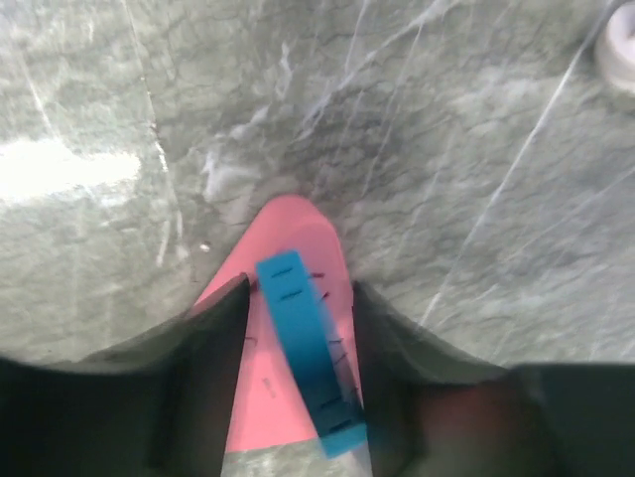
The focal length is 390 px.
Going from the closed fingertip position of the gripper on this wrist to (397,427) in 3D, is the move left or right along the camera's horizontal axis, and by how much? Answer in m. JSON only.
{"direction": "right", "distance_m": 0.020}

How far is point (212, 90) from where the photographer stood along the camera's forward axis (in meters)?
0.147

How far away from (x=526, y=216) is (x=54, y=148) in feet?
0.759

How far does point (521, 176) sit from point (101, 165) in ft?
0.655

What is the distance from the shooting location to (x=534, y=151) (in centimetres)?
19.7

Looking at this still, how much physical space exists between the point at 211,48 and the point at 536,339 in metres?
0.287

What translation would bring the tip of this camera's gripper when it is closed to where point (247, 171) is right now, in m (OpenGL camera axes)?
(-0.024, 0.048, -0.018)

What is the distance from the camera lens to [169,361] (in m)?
0.074

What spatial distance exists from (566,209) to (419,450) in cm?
21.3

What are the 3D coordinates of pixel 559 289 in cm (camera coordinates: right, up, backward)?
(16.5, -3.3, -26.1)

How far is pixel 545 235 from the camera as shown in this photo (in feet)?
0.756

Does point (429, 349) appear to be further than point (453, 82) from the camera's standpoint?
No

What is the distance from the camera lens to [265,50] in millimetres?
144

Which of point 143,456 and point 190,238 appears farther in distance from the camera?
point 190,238

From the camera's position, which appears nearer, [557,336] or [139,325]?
[139,325]

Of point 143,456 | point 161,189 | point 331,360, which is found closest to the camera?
point 143,456

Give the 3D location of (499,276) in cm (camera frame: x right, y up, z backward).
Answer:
(11.4, -2.2, -24.0)

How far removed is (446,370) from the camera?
68 millimetres

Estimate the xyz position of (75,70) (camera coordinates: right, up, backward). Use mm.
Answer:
(-83, 59, -133)

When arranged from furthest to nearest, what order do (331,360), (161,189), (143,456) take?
(161,189), (331,360), (143,456)

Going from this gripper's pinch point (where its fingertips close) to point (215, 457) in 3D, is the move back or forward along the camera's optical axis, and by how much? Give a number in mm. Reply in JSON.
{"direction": "back", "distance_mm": 44}

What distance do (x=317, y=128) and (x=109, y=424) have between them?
0.444ft

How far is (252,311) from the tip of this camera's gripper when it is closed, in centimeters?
3.0

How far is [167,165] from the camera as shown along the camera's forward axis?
0.158 m

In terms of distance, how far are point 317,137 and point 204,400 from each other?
0.114m

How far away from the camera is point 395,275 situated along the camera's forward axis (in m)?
0.219

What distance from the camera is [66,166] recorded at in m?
0.149
